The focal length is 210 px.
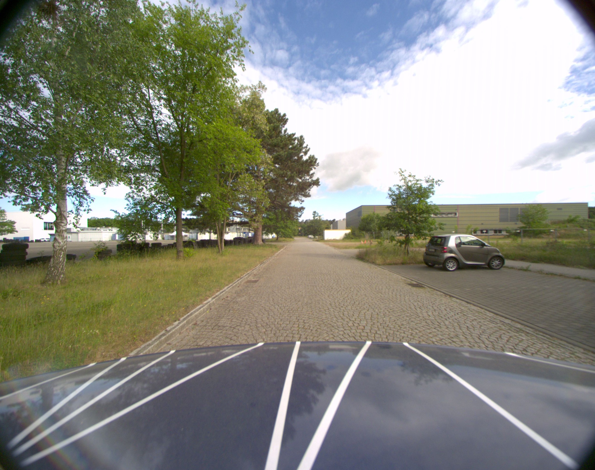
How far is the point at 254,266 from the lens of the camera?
1048cm

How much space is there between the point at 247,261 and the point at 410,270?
8359 millimetres

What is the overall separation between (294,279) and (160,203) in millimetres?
8021

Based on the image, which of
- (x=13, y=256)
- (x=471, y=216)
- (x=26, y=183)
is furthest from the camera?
(x=471, y=216)

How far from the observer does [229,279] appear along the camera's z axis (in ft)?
23.5

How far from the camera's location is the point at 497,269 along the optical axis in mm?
8652

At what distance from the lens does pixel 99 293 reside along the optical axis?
533 centimetres

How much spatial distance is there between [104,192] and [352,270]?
40.1 ft

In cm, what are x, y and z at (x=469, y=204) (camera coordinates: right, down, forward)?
(5157, -1004, 6316)

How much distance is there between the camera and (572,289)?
6150 mm

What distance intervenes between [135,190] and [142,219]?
1.58m

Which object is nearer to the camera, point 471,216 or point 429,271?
point 429,271

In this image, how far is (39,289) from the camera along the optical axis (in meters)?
5.39

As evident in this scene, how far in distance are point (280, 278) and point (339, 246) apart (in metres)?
20.8

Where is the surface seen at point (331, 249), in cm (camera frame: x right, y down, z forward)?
(373, 134, 2402)

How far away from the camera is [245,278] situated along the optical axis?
26.5 ft

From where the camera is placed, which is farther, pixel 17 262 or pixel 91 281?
pixel 17 262

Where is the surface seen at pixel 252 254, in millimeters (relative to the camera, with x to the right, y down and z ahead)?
(-3195, 1161, 14490)

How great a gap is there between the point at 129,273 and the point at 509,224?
8910 cm

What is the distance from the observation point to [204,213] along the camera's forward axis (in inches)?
575

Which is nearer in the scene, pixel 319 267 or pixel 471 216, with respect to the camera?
pixel 319 267

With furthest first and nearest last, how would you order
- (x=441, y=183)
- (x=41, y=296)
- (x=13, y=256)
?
(x=441, y=183) > (x=13, y=256) > (x=41, y=296)

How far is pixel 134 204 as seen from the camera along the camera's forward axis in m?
10.5
